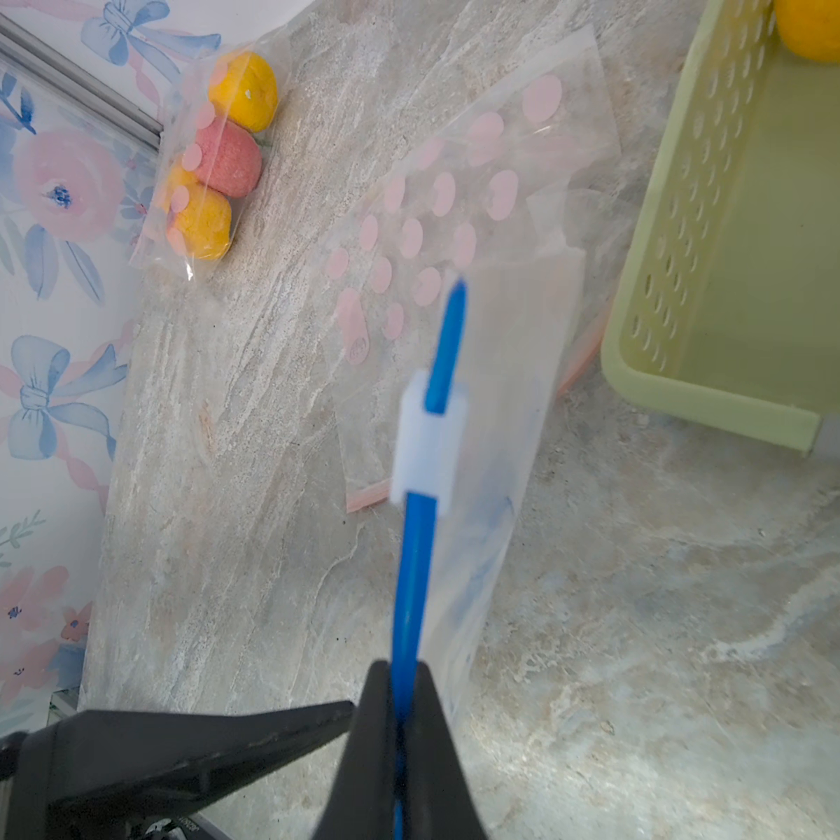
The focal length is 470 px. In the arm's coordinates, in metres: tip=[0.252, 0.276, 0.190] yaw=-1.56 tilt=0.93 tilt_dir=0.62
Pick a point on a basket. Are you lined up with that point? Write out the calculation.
Basket: pixel (699, 218)
Going straight down, the gripper lands at: (623, 609)
Offset right in the picture ≈ 0.057 m
Offset up in the picture ≈ 0.159 m
Picture right, in the arm's axes = (cos(yaw), sin(yaw)) = (cos(-1.56), sin(-1.56)) = (0.011, -1.000)
Picture up, in the arm's axes = (-sin(yaw), cos(yaw)) = (1.000, 0.011)
Move = offset right × picture right + offset up × picture up = 0.057 × (0.011, -1.000) + 0.159 × (1.000, 0.011) = (0.160, -0.055) m
Target = tip + move = (0.252, 0.276) + (0.160, -0.055) = (0.412, 0.221) m
Distance to move = √(0.160² + (-0.055)²) = 0.169 m
Lined up (within 0.02 m)? 0.169 ≥ 0.02, so no
